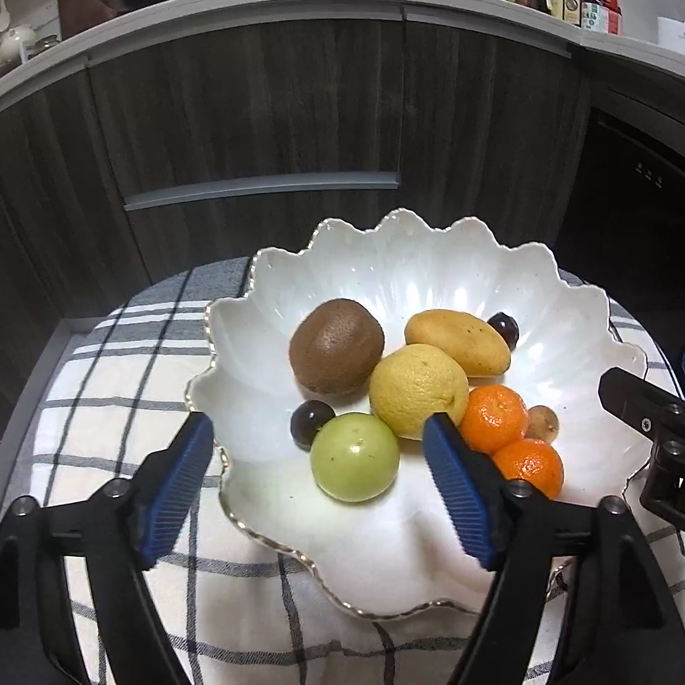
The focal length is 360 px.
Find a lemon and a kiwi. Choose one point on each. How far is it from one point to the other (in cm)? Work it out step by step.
Lemon: at (417, 382), depth ≈ 17.5 cm
Kiwi: at (336, 348), depth ≈ 21.0 cm
Difference across the image ≈ 4.2 cm
Depth difference = 21.0 − 17.5 = 3.5 cm
Straight-line distance = √(difference across the image² + depth difference²) = √(4.2² + 3.5²) = 5.5 cm
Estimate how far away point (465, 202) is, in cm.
68.9
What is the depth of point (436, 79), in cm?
50.7
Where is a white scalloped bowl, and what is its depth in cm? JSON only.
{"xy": [385, 558], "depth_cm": 15.3}
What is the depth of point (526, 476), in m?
0.146
